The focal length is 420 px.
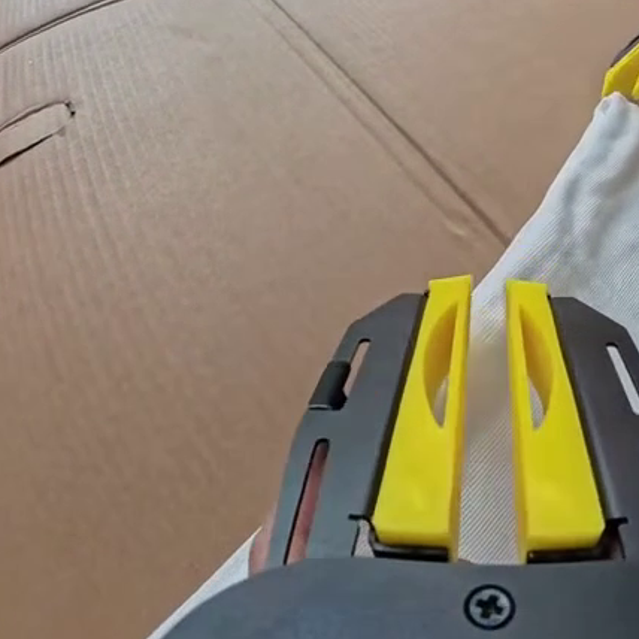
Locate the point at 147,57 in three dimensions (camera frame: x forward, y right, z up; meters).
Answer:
(0.349, -0.182, 0.232)

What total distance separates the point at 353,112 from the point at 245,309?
0.187 meters

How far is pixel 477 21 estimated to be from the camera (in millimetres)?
391

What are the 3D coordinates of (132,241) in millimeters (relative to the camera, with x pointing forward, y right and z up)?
(278, -129, 49)

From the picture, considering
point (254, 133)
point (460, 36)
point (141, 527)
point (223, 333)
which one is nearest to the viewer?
point (141, 527)

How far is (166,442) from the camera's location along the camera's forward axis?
0.759ft

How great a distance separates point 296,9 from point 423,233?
0.304 metres

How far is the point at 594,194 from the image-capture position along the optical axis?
27.8cm

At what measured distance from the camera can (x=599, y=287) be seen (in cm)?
24.7

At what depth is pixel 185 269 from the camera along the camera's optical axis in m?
0.271

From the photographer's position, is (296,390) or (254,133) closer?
(296,390)

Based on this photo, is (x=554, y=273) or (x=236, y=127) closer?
(x=554, y=273)

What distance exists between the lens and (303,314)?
258 mm

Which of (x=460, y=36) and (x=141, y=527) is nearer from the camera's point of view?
(x=141, y=527)

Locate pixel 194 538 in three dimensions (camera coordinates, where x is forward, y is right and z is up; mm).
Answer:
(210, -72, -112)

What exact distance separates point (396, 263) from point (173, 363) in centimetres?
15.1

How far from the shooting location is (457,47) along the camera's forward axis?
0.368 metres

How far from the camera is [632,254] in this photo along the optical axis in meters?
0.260

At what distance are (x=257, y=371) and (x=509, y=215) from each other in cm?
20.9

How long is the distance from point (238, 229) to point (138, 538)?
19.4 centimetres

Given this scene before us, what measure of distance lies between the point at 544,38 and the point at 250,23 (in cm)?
35.0

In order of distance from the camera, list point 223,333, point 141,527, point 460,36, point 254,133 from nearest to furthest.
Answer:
point 141,527 < point 223,333 < point 254,133 < point 460,36

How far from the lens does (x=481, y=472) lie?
20.4 centimetres
